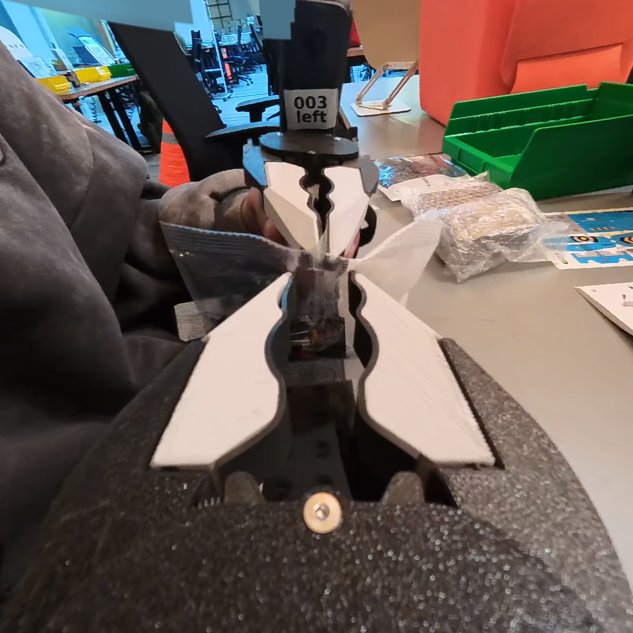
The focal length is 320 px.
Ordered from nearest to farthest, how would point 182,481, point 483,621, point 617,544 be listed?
point 483,621 → point 182,481 → point 617,544

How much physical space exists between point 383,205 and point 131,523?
50.7 cm

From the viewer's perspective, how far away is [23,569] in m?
0.173

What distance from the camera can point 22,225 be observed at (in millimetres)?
186

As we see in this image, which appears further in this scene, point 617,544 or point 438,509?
point 617,544

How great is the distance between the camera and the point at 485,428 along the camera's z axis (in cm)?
6.8

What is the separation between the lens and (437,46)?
2.325 ft

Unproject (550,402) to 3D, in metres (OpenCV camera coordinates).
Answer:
(0.170, 0.062, 0.227)

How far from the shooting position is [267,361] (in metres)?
0.088

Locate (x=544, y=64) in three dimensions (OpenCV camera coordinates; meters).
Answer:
(0.396, -0.437, 0.531)

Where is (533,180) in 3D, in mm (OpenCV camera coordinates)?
(298, -187, 424)

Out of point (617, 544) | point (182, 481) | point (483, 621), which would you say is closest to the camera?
point (483, 621)

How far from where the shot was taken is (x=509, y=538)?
0.159ft

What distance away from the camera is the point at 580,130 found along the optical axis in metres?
0.380

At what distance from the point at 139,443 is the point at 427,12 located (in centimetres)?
103.3

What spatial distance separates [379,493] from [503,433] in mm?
144

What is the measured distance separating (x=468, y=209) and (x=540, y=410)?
0.745ft

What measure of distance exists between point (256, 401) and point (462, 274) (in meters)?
0.314

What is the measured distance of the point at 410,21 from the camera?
0.870m

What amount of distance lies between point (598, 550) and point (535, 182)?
51.0 cm

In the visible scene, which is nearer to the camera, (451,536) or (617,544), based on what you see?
(451,536)

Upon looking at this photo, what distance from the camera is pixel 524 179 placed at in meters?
0.422

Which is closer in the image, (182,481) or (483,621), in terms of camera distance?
(483,621)
